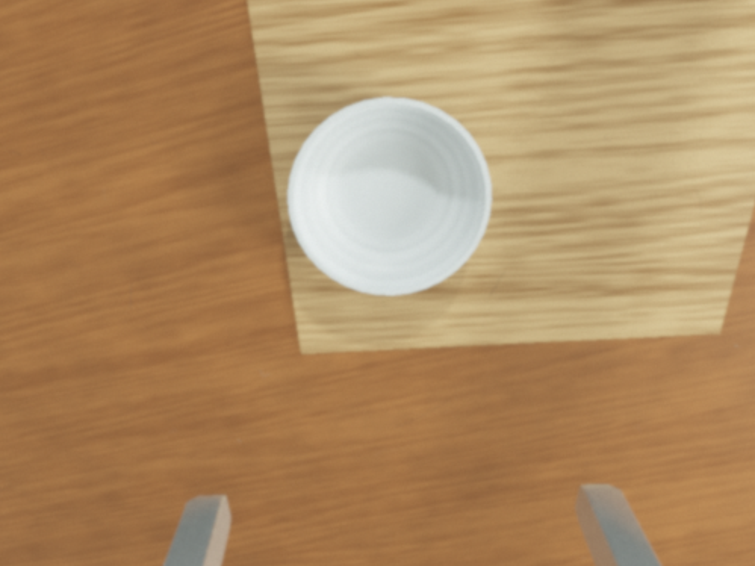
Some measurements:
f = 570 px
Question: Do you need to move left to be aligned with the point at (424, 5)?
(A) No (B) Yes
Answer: A

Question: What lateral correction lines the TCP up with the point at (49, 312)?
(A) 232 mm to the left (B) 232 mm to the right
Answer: A

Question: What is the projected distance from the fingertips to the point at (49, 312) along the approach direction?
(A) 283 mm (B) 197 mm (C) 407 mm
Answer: A

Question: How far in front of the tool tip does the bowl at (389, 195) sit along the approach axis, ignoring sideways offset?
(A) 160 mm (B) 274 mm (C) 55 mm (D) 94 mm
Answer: B

